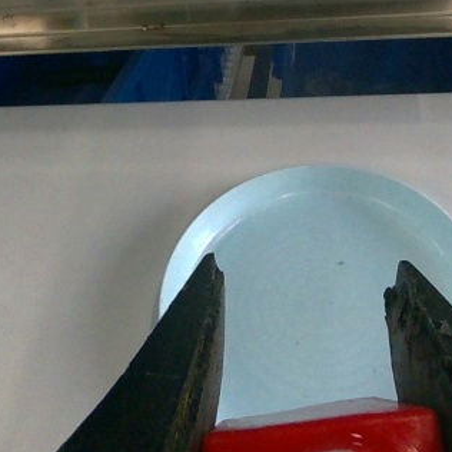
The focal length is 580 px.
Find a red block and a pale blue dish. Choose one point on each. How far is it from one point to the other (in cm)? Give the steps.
Red block: at (322, 442), depth: about 6.9 cm
Pale blue dish: at (422, 251), depth: about 35.6 cm
Gap across the image: about 10.2 cm
Depth gap = 35.6 - 6.9 = 28.7 cm
Total distance = sqrt(gap across the image^2 + depth gap^2) = sqrt(10.2^2 + 28.7^2) = 30.5 cm
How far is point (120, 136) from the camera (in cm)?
46.4
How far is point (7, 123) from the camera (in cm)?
48.9
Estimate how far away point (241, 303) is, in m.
0.343
